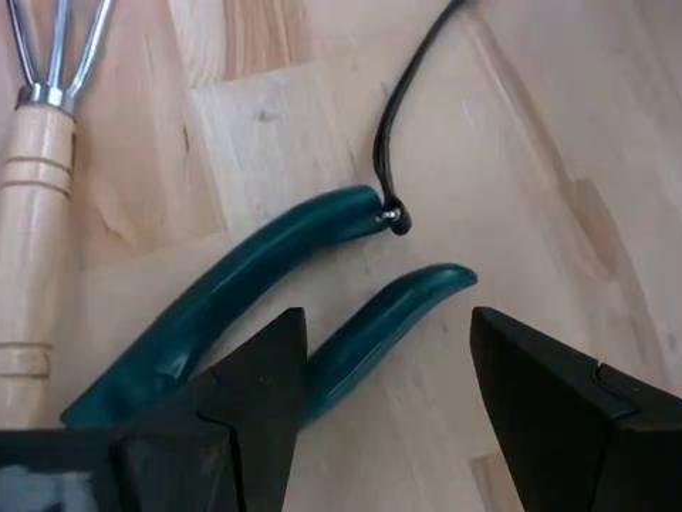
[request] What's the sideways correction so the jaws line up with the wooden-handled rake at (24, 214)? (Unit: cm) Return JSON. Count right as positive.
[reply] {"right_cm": -9.7}
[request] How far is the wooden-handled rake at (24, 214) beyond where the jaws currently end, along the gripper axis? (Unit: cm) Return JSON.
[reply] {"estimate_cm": 2.0}
